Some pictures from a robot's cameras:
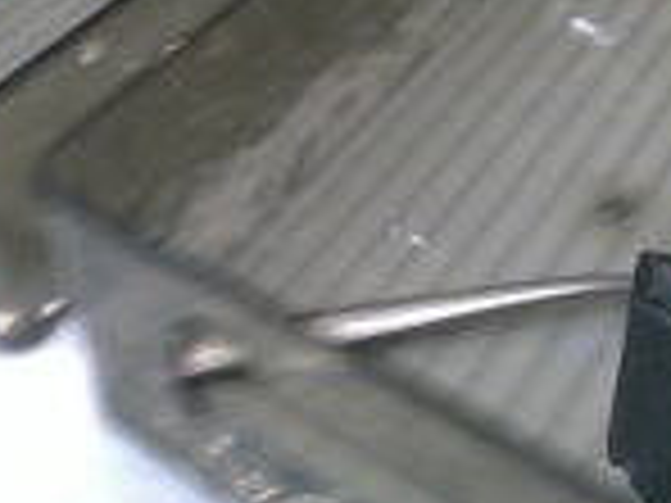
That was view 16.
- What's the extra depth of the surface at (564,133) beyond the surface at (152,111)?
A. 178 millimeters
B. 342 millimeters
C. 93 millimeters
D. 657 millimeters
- C
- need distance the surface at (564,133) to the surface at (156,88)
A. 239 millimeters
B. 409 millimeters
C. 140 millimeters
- C
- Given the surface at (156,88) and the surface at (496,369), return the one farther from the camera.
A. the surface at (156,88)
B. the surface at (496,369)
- B
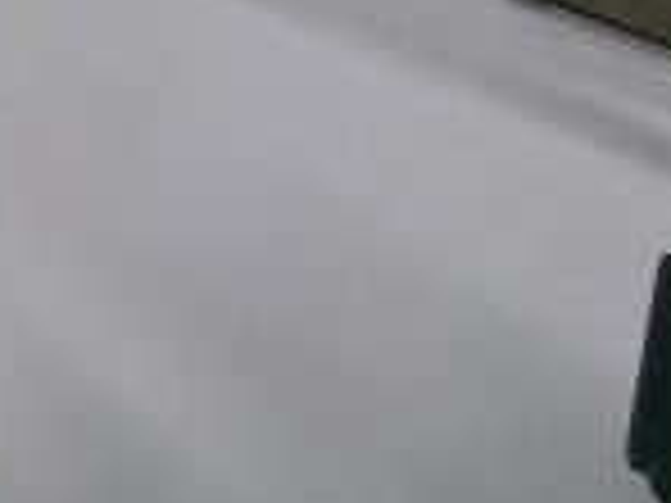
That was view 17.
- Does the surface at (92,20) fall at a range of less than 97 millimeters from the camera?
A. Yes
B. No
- B
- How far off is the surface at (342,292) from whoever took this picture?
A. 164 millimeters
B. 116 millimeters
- A
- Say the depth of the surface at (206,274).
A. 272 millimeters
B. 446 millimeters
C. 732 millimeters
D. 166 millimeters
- D
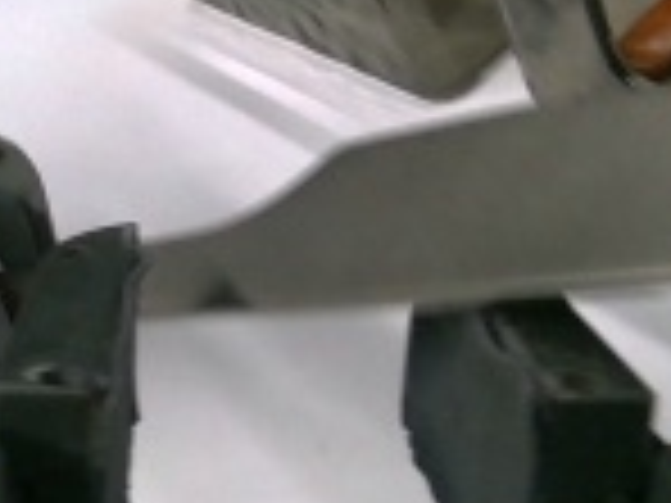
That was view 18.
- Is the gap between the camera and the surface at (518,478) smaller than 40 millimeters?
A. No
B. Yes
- A
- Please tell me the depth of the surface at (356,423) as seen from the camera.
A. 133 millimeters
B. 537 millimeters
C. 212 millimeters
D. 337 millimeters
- C
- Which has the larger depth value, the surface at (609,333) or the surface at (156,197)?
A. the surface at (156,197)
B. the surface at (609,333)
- A
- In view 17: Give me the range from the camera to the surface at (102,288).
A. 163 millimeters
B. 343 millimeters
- A
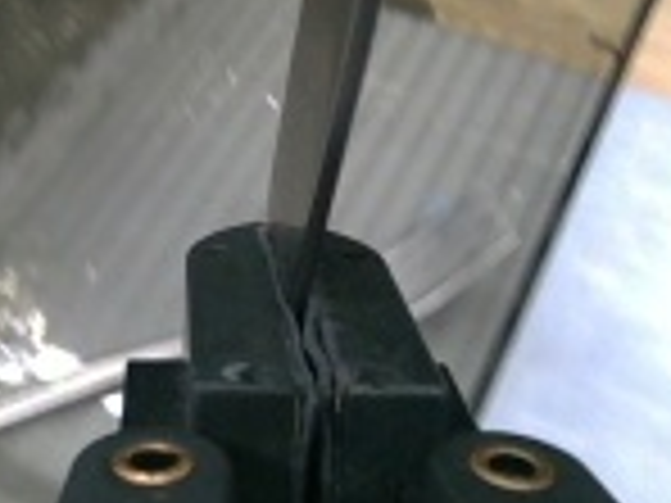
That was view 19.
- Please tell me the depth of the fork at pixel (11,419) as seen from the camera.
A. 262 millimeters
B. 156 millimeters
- A
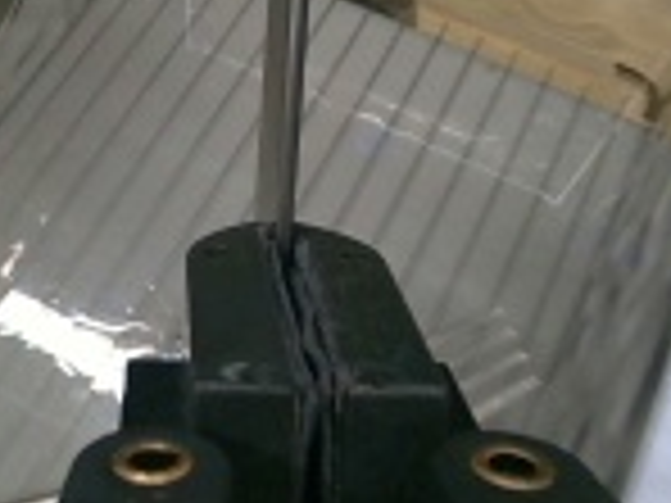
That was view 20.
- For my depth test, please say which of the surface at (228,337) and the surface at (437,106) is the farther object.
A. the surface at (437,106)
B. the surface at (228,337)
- A
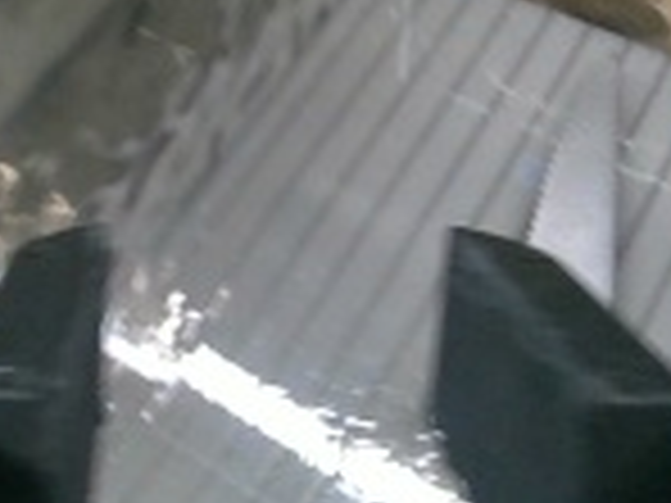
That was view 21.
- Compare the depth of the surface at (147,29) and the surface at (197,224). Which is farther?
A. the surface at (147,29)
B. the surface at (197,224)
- B
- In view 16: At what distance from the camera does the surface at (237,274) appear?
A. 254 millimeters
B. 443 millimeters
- A
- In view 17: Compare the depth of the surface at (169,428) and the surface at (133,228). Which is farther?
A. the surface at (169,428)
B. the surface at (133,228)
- B
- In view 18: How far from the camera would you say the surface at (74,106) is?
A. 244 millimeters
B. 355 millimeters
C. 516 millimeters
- B
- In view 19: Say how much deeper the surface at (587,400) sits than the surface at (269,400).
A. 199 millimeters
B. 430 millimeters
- A
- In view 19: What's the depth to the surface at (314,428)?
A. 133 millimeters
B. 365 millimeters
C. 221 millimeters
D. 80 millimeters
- D
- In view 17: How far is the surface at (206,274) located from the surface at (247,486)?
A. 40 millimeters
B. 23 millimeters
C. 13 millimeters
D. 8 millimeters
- A
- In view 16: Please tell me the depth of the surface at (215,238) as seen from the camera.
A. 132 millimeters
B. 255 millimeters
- B
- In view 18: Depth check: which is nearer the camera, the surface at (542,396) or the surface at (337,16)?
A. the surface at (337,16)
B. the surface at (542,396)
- B
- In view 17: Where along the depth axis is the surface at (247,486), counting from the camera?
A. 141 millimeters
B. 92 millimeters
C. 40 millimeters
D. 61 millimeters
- A
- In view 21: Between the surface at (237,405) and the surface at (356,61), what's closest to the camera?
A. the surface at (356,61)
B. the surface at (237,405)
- B
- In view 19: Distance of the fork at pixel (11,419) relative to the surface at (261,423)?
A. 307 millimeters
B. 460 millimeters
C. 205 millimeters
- C
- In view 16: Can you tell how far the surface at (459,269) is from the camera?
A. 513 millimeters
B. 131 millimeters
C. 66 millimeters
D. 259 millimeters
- D
